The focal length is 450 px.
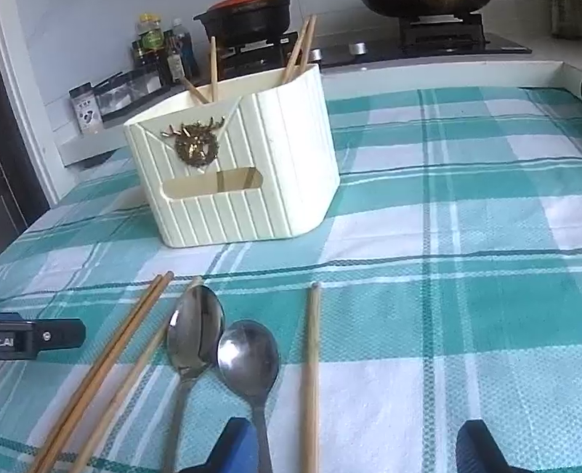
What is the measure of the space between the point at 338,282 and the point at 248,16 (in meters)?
0.85

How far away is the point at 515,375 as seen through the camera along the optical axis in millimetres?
195

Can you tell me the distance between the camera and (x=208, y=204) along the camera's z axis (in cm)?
37.9

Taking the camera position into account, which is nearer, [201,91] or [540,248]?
[540,248]

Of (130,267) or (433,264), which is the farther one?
(130,267)

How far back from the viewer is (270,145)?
13.23 inches

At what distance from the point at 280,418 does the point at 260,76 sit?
339mm

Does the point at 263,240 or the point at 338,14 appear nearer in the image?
the point at 263,240

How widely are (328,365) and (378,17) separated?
1198mm

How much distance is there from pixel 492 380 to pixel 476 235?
0.14 metres

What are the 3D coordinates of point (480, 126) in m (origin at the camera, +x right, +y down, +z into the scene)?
(0.237, -0.149, 0.527)

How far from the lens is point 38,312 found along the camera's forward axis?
1.268 feet

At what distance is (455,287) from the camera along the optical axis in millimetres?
269

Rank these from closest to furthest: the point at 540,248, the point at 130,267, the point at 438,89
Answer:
the point at 540,248 < the point at 130,267 < the point at 438,89

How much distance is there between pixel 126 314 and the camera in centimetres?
34.0

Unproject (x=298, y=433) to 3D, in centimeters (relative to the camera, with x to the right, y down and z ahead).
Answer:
(0.2, 9.5, 20.2)

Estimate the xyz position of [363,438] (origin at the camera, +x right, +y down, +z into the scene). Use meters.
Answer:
(0.032, 0.093, 0.190)

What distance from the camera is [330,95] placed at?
2.461 feet

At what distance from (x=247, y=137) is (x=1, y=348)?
226 mm

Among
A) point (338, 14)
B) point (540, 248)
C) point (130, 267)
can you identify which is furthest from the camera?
point (338, 14)

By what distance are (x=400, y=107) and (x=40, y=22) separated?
84.3 centimetres

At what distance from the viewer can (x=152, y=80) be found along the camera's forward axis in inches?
44.86

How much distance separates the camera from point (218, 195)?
37.1cm
